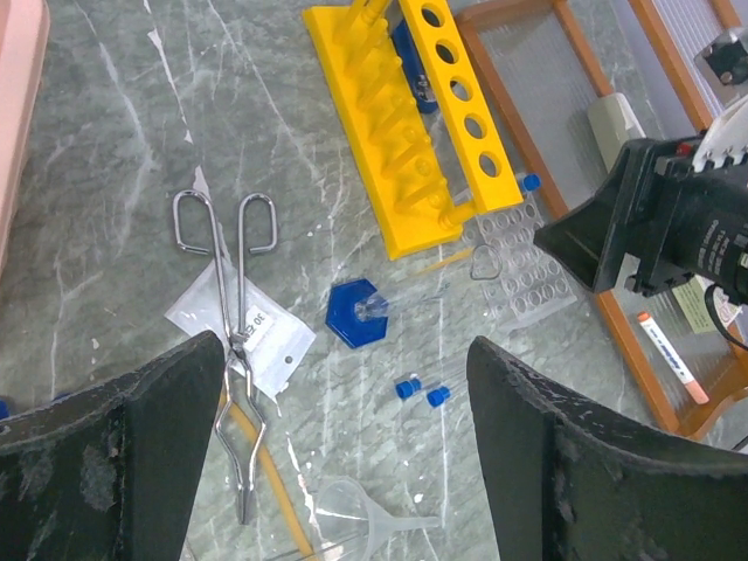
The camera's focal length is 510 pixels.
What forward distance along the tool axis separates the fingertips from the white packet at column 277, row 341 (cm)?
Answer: 12.2cm.
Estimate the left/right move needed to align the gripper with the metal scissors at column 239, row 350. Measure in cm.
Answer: Left by 8.3cm.
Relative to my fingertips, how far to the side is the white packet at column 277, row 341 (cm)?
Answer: Left by 6.0cm.
